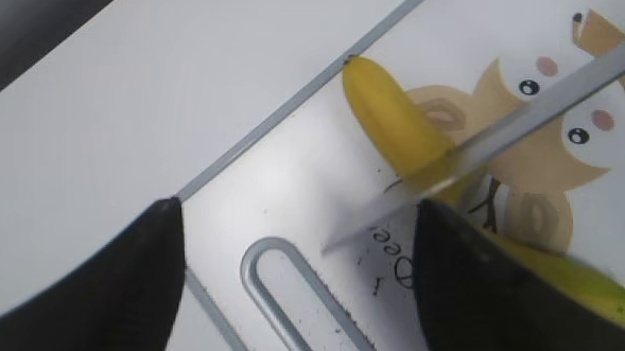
the blade near [498, 141] camera depth (centimeters): 29.7
left or right the blade near [498, 141]: right
